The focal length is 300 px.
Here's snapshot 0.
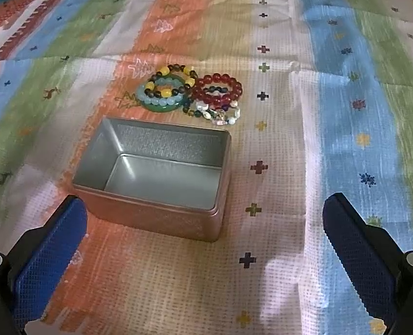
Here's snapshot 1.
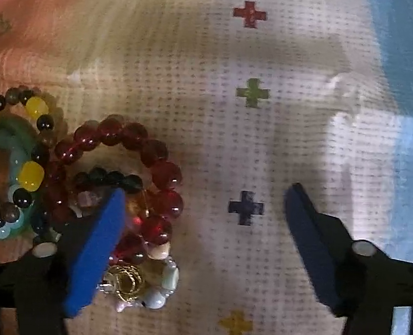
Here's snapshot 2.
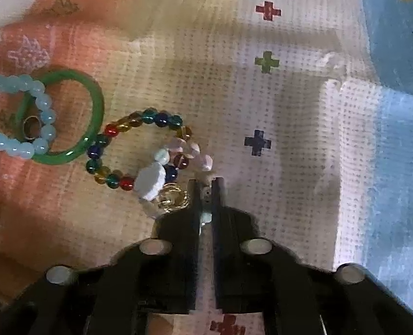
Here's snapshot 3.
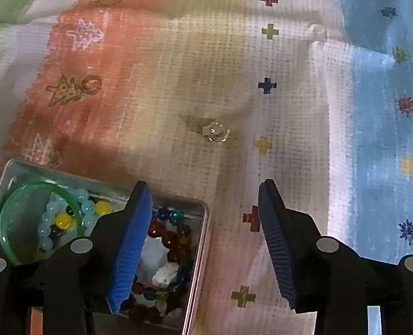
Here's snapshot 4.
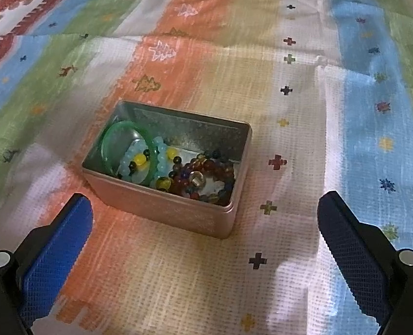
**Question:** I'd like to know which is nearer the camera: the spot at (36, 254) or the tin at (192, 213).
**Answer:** The spot at (36, 254).

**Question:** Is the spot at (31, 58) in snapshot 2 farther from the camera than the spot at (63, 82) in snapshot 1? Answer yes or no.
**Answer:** Yes.

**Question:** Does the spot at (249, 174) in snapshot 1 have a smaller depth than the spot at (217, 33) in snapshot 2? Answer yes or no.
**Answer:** Yes.

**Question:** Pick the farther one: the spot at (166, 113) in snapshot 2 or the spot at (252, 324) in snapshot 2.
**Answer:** The spot at (166, 113) in snapshot 2.

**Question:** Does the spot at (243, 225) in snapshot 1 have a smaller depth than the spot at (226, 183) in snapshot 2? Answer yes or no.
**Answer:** Yes.

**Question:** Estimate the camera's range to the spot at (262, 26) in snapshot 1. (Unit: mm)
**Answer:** Roughly 153 millimeters.

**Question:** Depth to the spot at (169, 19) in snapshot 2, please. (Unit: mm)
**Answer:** Roughly 198 millimeters.

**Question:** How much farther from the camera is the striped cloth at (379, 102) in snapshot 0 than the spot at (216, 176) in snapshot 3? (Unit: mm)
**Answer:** 142 millimeters.

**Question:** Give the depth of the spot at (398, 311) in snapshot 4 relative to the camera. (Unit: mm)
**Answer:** Roughly 54 millimeters.

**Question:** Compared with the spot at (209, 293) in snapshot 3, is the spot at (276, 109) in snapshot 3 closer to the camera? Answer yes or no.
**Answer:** No.

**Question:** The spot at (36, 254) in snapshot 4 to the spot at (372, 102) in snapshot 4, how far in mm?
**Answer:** Roughly 406 millimeters.

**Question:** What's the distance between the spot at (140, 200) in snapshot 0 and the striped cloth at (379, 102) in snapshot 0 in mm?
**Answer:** Roughly 352 millimeters.

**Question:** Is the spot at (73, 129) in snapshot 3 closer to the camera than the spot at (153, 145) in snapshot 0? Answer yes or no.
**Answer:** Yes.

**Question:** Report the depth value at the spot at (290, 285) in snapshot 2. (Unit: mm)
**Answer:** Roughly 68 millimeters.

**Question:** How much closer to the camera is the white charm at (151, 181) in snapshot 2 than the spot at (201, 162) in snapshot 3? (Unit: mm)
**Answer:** 63 millimeters.

